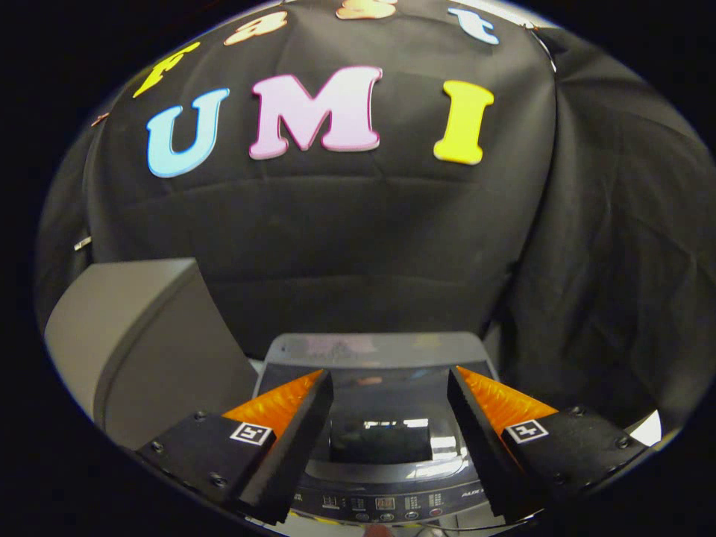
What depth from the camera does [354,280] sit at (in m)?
0.794

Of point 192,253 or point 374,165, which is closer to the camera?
point 374,165

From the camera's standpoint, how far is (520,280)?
0.743 meters

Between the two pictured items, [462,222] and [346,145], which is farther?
[462,222]

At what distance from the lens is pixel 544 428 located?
0.050m

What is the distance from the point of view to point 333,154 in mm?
588

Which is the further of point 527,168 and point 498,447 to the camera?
point 527,168

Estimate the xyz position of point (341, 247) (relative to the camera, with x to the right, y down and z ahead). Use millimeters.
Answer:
(-49, -71, 732)

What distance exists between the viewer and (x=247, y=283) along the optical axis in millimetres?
794

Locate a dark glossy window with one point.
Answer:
(380, 440)

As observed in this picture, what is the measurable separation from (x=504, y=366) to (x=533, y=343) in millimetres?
220

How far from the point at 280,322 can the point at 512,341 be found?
0.918m

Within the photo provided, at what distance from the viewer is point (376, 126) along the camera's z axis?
1.786 ft

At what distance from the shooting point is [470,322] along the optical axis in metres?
0.914

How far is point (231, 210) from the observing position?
661mm

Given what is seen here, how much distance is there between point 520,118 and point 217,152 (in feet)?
3.003

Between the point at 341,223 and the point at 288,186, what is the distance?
0.197 m

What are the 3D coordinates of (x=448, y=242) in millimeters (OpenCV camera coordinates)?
(279, -94, 721)
